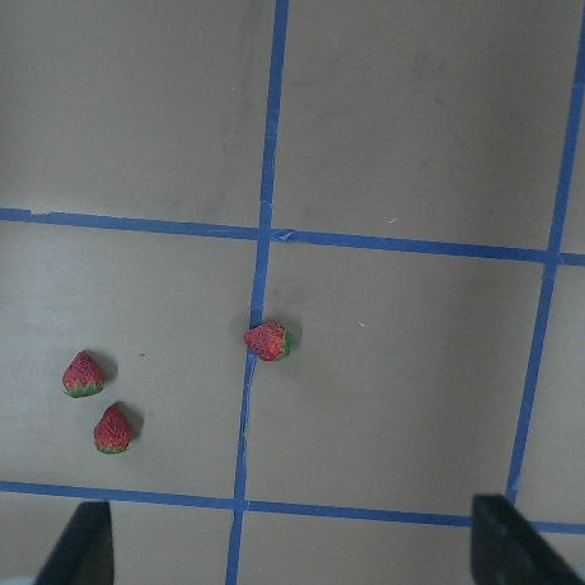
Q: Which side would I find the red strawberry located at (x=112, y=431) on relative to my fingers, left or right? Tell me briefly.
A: Confirmed: left.
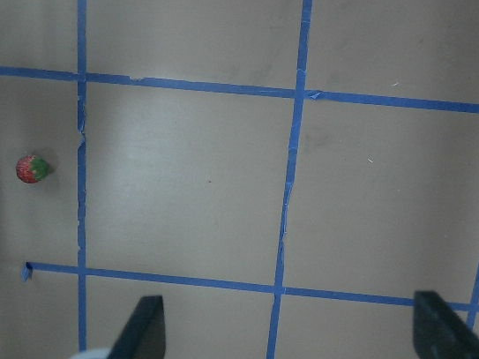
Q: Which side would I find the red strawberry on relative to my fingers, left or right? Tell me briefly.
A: Confirmed: left.
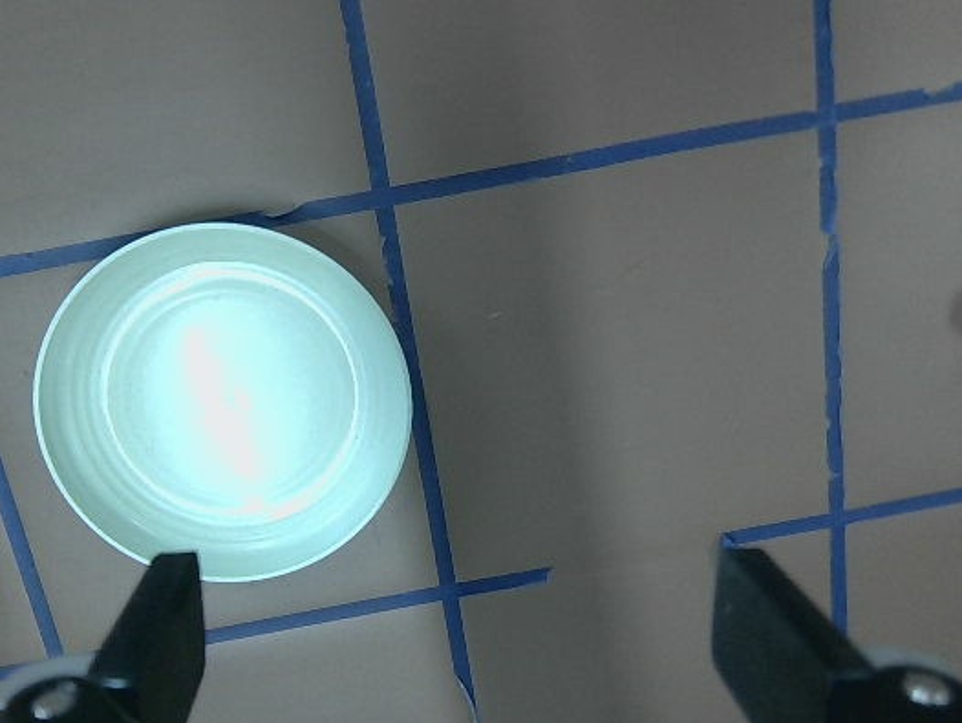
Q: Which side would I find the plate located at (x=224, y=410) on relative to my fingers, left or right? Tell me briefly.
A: Confirmed: left.
